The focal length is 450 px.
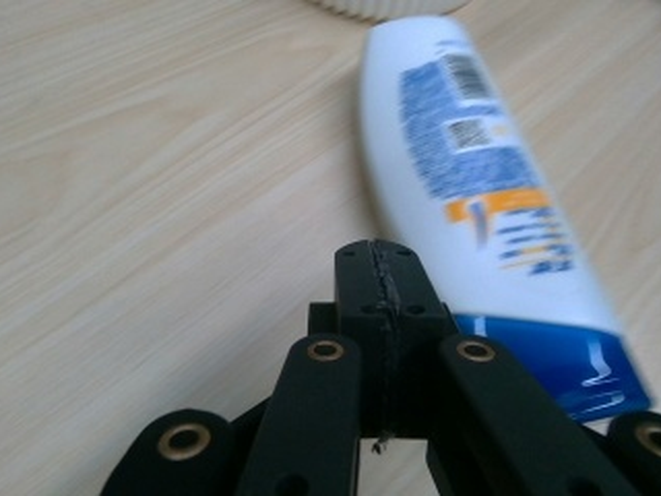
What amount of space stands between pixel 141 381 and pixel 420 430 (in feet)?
0.317

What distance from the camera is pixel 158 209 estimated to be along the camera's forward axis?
17.0 centimetres

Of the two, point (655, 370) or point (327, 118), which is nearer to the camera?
point (655, 370)

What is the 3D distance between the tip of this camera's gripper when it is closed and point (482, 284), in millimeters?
40

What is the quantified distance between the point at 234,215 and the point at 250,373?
0.061 m

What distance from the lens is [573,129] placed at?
22.0cm

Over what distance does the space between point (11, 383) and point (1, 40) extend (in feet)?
0.533

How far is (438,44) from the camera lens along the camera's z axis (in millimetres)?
183

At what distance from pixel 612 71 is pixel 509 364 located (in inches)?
9.87

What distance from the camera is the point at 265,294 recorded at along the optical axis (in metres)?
0.159

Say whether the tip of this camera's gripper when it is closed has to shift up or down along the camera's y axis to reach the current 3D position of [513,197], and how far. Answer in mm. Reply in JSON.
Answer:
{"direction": "up", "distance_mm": 24}

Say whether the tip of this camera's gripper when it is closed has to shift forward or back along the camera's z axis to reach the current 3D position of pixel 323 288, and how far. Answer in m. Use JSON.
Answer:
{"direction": "forward", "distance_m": 0.049}

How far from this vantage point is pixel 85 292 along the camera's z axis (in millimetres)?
151

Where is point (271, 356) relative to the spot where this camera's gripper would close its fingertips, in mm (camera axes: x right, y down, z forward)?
(-30, 28, 35)

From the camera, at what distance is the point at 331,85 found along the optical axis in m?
0.215

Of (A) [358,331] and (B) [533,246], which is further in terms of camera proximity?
(B) [533,246]

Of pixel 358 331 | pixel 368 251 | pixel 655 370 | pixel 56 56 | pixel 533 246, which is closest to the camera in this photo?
pixel 358 331

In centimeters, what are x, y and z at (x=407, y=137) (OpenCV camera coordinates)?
(2.8, -4.0, 16.3)

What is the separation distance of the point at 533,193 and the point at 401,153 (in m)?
0.046

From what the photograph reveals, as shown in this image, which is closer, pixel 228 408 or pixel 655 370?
pixel 228 408

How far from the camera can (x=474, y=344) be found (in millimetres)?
73

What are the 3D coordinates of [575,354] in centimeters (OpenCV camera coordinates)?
(6.3, 2.7, 11.4)

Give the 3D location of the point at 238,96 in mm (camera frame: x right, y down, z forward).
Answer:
(-42, -69, 205)

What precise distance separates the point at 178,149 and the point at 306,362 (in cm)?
14.3

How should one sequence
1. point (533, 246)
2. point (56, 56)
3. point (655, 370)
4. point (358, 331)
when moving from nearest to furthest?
point (358, 331) < point (533, 246) < point (655, 370) < point (56, 56)

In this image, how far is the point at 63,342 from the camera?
0.143 metres

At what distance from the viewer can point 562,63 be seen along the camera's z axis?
24.6 centimetres
